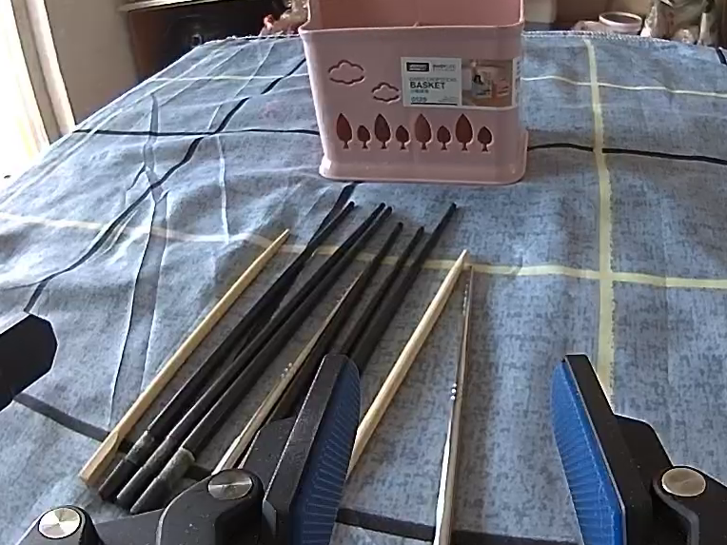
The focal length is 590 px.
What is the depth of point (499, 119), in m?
0.381
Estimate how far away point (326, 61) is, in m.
0.373
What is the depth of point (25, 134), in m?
1.397
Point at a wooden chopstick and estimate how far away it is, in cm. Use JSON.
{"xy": [92, 469], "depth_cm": 20.4}
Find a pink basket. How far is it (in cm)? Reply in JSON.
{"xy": [415, 48], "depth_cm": 35.9}
